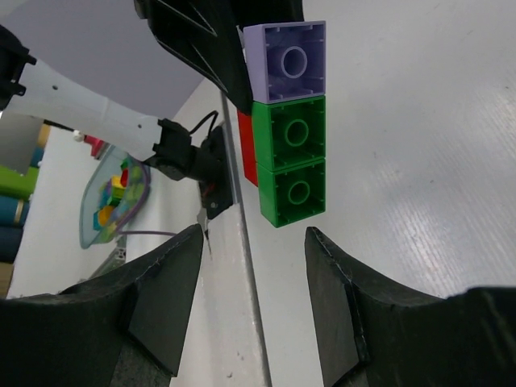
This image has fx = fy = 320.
Considering the location of the green brick at <289, 131>, what displacement along the camera's left/right, up/down and forward/back would the purple brick at <285, 52> need to reach it? (Unit: metres) Count left and down and forward as positive. Answer: -0.003, 0.028, 0.024
Robot gripper fingers open to 0.07 meters: is the green brick at <289, 131> too wide to fit between them? Answer: No
With fingers that open to 0.02 meters, is the purple brick at <285, 52> too wide for the gripper to close around it? Answer: Yes
